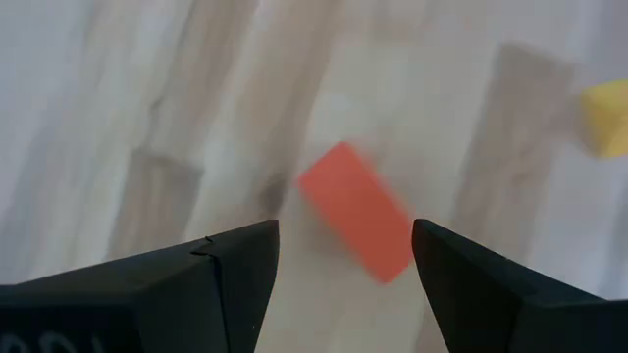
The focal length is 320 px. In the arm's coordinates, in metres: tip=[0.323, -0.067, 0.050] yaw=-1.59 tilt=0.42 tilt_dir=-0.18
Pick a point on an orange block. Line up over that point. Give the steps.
Orange block: at (345, 191)
Where the gripper would land: (337, 228)
Offset right in the image ≈ 0.004 m
Offset up in the image ≈ 0.016 m
Image right, in the arm's axes = (cos(yaw), sin(yaw)) = (cos(-1.59), sin(-1.59)) = (-0.019, -1.000)
Image up, in the arm's axes = (-sin(yaw), cos(yaw)) = (1.000, -0.019)
Move = offset right × image right + offset up × image up = 0.004 × (-0.019, -1.000) + 0.016 × (1.000, -0.019) = (0.016, -0.004) m
Goal = tip + move = (0.323, -0.067) + (0.016, -0.004) = (0.339, -0.071) m
Length of the move = √(0.016² + (-0.004)²) = 0.016 m
Lined up already (within 0.02 m)? 0.016 < 0.02, so yes
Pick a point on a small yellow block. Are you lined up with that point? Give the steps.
Small yellow block: at (604, 97)
Where the gripper would land: (337, 228)
Offset right in the image ≈ 0.151 m
Offset up in the image ≈ 0.067 m
Image right, in the arm's axes = (cos(yaw), sin(yaw)) = (cos(-1.59), sin(-1.59)) = (-0.019, -1.000)
Image up, in the arm's axes = (-sin(yaw), cos(yaw)) = (1.000, -0.019)
Move = offset right × image right + offset up × image up = 0.151 × (-0.019, -1.000) + 0.067 × (1.000, -0.019) = (0.064, -0.152) m
Goal = tip + move = (0.323, -0.067) + (0.064, -0.152) = (0.387, -0.219) m
Length of the move = √(0.064² + (-0.152)²) = 0.165 m
Lined up (within 0.02 m)? 0.165 ≥ 0.02, so no
